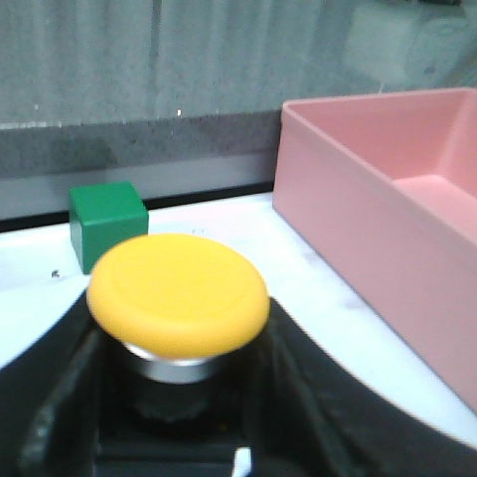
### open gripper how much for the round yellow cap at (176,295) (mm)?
38 mm, roughly.

